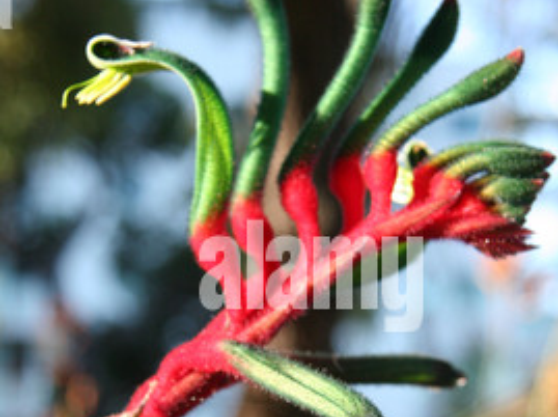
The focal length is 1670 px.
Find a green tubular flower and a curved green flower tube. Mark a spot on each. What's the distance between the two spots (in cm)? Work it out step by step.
Green tubular flower: at (270, 77), depth ≈ 42.0 cm
Curved green flower tube: at (206, 108), depth ≈ 40.1 cm
Difference across the image ≈ 1.8 cm
Depth difference = 42.0 − 40.1 = 1.9 cm
Straight-line distance = √(difference across the image² + depth difference²) = √(1.8² + 1.9²) = 2.6 cm
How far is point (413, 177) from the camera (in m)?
0.411
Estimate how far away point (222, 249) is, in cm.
41.0
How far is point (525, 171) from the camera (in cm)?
39.6
